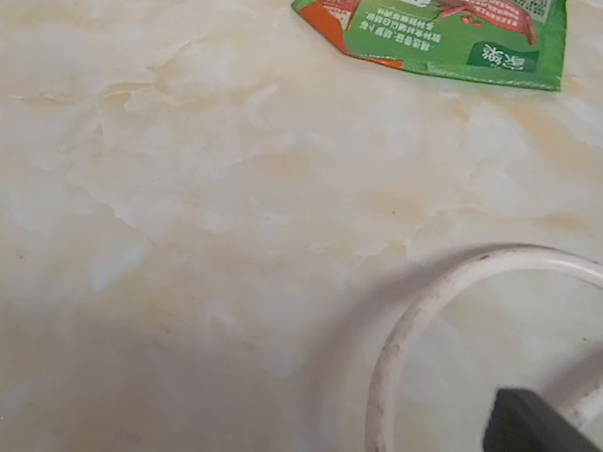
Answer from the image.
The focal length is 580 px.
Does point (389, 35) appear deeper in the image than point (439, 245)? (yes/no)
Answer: yes
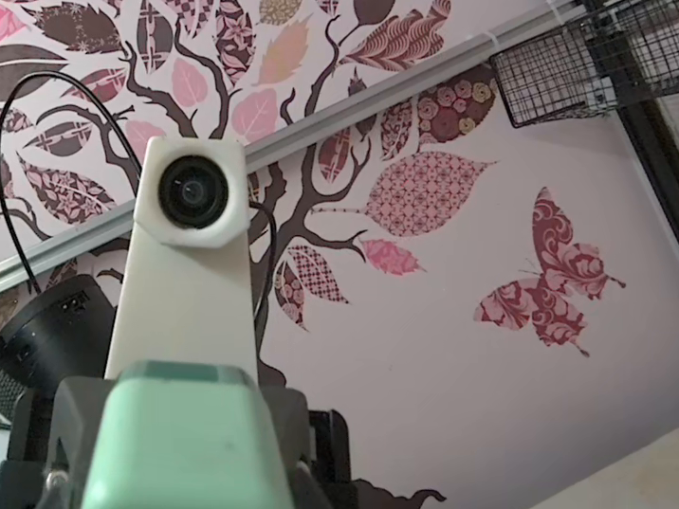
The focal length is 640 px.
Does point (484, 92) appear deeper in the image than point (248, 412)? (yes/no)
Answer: yes
